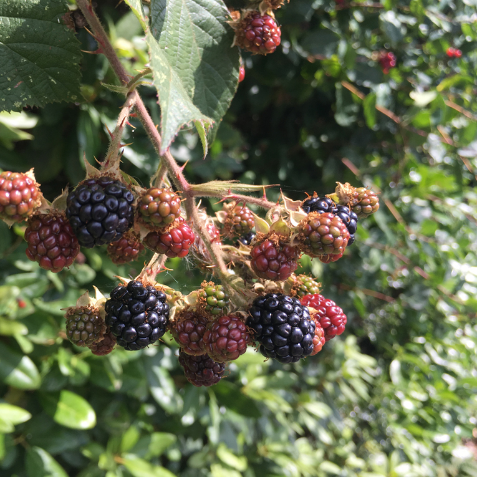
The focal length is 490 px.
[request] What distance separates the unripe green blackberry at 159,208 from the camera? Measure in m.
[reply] 0.141 m
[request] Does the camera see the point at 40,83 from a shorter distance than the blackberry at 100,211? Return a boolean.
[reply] False
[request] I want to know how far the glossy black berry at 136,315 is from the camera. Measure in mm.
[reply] 152 mm
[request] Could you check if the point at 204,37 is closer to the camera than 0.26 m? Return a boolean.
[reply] True
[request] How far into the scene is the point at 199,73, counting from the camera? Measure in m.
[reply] 0.174 m
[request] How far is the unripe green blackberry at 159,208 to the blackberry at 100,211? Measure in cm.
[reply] 1.7 cm
